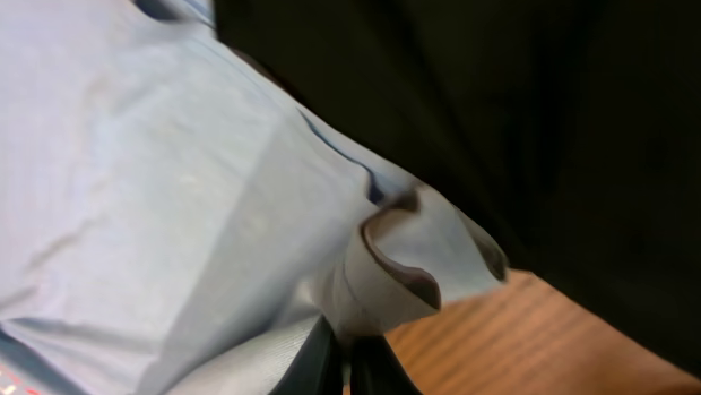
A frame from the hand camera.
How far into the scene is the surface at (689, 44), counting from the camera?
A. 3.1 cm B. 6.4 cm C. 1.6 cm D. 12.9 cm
D. 12.9 cm
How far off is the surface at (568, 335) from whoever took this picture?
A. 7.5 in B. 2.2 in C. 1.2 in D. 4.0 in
A. 7.5 in
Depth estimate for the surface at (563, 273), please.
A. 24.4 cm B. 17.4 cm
B. 17.4 cm
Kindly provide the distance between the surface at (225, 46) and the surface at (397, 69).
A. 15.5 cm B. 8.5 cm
B. 8.5 cm
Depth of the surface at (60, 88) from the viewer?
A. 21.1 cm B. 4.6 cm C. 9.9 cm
A. 21.1 cm
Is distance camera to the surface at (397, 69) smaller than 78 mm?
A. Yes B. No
B. No
